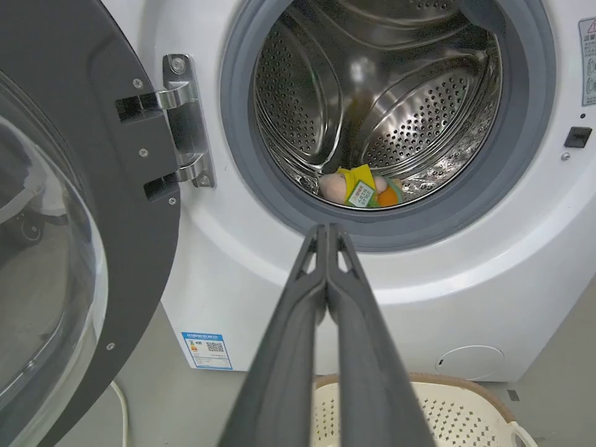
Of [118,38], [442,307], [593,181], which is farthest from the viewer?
[442,307]

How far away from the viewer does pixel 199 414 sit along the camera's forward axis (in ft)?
1.806

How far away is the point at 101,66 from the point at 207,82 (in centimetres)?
9.7

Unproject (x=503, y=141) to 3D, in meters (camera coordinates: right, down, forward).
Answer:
(0.232, -0.094, 0.315)

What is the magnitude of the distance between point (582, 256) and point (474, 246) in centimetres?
13.2

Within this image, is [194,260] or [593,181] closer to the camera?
[593,181]

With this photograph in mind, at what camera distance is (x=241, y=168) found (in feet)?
1.169

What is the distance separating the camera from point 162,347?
0.661 meters

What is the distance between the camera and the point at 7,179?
0.221 m

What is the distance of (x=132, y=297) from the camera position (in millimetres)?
321

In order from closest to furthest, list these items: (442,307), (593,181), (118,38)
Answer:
(118,38) < (593,181) < (442,307)

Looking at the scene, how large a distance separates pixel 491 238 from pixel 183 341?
506mm

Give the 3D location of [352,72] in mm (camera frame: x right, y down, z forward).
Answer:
(110, -310, 605)

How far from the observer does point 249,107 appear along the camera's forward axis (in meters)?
0.319

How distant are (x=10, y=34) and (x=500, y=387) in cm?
78.6

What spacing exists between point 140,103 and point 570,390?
2.683ft

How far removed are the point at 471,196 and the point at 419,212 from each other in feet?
0.257

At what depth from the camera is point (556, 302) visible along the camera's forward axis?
1.262 ft

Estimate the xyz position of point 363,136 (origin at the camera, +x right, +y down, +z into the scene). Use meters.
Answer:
(0.146, -0.196, 0.670)

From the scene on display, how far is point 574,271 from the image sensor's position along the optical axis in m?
0.351

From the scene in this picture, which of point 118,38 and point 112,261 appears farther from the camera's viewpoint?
point 112,261

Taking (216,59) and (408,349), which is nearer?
(216,59)

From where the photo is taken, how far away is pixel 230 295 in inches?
17.91
